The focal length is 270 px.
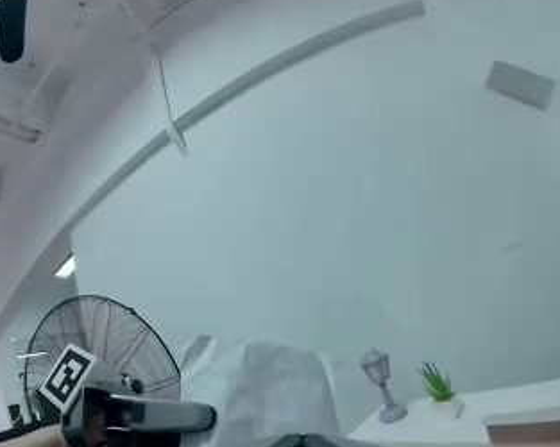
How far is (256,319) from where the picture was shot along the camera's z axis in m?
0.91

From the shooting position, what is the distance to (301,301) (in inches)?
34.00

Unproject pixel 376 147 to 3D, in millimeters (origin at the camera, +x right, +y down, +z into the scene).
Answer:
(319, -267, 896)

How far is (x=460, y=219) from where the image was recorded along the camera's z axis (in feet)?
2.39

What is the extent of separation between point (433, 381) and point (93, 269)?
5.478 feet

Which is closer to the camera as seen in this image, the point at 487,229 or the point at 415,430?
the point at 415,430

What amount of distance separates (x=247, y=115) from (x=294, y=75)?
25.1 centimetres

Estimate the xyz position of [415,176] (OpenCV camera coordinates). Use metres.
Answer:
(0.428, -0.167, 0.819)

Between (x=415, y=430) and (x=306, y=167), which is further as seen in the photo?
(x=306, y=167)

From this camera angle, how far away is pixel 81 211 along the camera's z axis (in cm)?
150.8

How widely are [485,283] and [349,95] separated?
0.80m

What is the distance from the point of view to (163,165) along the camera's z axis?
1.30 meters

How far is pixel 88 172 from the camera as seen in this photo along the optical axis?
1.53 metres

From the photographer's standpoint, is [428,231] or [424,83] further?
[424,83]

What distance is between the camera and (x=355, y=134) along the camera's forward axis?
939 millimetres

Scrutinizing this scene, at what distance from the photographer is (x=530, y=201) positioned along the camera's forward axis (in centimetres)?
65.2

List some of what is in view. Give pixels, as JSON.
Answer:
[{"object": "paper", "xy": [256, 367]}]

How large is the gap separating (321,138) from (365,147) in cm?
16.7
